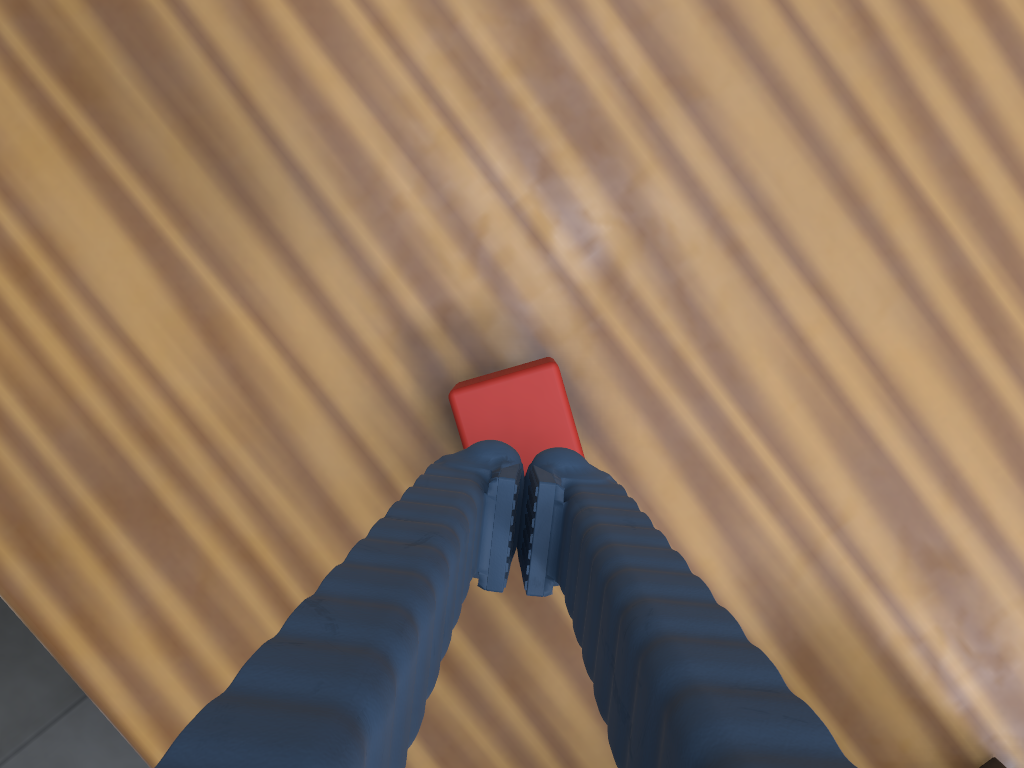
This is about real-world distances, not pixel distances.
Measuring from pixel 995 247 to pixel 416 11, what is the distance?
1.155 feet

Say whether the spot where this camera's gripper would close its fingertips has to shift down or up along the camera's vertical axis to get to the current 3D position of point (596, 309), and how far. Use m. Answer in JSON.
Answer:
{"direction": "up", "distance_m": 0.089}

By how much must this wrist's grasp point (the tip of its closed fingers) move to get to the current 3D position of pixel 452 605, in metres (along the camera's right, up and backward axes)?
(-0.017, -0.007, 0.100)

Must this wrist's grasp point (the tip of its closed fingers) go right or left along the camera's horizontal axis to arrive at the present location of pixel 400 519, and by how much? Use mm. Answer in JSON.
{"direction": "left", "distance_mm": 32}

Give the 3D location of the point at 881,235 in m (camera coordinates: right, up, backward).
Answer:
(0.209, 0.084, -0.469)

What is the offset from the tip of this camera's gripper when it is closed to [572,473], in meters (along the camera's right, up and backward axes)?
(0.018, 0.016, 0.015)

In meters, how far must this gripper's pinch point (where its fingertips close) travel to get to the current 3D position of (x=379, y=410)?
0.200

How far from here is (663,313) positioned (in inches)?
18.65

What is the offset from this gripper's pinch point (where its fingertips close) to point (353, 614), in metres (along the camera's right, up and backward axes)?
(-0.030, 0.007, 0.158)

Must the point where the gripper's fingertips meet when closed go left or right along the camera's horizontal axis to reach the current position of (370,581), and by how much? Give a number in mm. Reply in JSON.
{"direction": "left", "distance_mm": 30}

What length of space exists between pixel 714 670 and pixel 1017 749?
0.481 m

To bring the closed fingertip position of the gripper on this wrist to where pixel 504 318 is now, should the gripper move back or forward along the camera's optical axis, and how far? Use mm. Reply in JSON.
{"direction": "forward", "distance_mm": 175}

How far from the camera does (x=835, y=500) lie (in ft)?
1.584

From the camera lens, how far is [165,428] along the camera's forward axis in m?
0.482

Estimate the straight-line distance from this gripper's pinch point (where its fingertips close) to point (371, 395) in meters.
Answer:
0.203

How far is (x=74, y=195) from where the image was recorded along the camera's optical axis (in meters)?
0.470

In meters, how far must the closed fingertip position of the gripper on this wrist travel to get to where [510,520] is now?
0.034

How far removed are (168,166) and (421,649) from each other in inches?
15.73

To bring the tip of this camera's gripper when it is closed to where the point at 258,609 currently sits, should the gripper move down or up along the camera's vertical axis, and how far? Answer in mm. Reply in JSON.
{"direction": "down", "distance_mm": 87}

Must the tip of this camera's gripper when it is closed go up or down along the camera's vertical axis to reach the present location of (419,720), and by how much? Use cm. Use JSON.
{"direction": "down", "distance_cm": 1.8}
